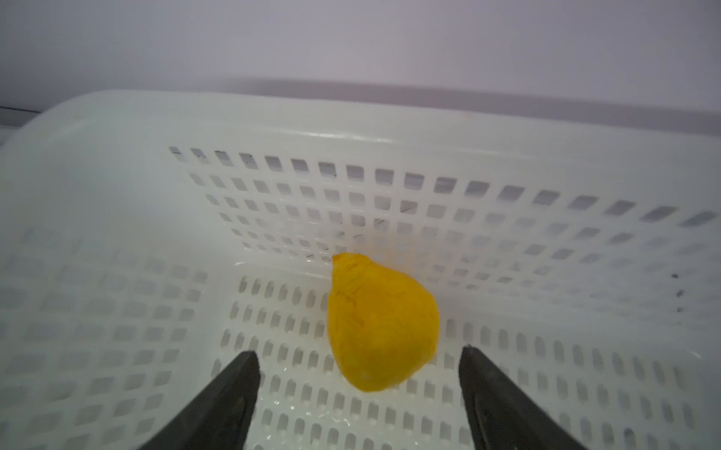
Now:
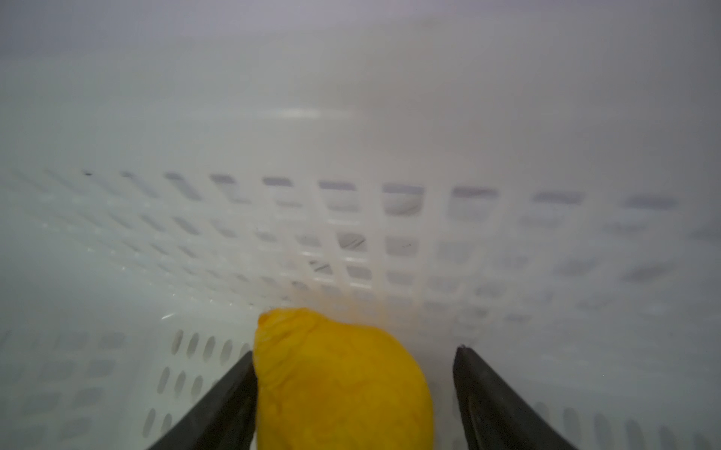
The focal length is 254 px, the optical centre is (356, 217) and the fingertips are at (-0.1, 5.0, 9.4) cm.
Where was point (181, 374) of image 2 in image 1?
[248, 306]
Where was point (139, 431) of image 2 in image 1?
[218, 343]
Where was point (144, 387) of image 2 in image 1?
[220, 313]
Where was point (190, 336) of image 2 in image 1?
[254, 280]
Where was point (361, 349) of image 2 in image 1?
[398, 278]
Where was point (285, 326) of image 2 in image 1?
[353, 260]
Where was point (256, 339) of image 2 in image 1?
[334, 268]
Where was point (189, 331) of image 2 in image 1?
[253, 276]
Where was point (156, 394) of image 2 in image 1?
[229, 319]
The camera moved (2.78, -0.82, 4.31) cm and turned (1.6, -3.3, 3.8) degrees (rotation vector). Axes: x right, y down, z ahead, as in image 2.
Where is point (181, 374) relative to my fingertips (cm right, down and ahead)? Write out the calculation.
Match in image 1: (248, 306)
Lens distortion: small
Corrected for the turn = (248, 306) rotated by (-1.6, 3.3, -3.8) degrees = (270, 318)
Parallax in x = 270 − 181 = 89 px
Pixels from centre = 270 − 356 = -86 px
Depth = (focal length × move right − pixels from centre × move ahead) / parallax = (254 × 2.78 − (-86) × 4.31) / 89 = (706.12 − (-370.66)) / 89 = 1076.78 / 89 = 12.1 cm
Right of the camera ≈ -8.4 cm
Down from the camera ≈ 7.0 cm
Offset = (right, down, depth) − fingertips = (-8.4, 7.0, 12.1) − (-0.1, 5.0, 9.4) = (-8.3, 2.0, 2.7) cm
If I closed now, would that point be between the fingertips? no
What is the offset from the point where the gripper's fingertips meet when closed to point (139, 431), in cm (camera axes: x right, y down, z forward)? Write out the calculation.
Match in image 1: (218, 343)
Lens distortion: small
Corrected for the turn = (218, 343) rotated by (-1.6, 3.3, -3.8) degrees = (243, 357)
Parallax in x = 243 − 139 = 104 px
Pixels from centre = 243 − 356 = -113 px
Depth = (focal length × move right − pixels from centre × move ahead) / parallax = (254 × 2.78 − (-113) × 4.31) / 104 = (706.12 − (-487.03)) / 104 = 1193.15 / 104 = 11.5 cm
Right of the camera ≈ -9.9 cm
Down from the camera ≈ 9.1 cm
Offset = (right, down, depth) − fingertips = (-9.9, 9.1, 11.5) − (-0.1, 5.0, 9.4) = (-9.8, 4.1, 2.1) cm
If I closed now, would that point be between the fingertips? no
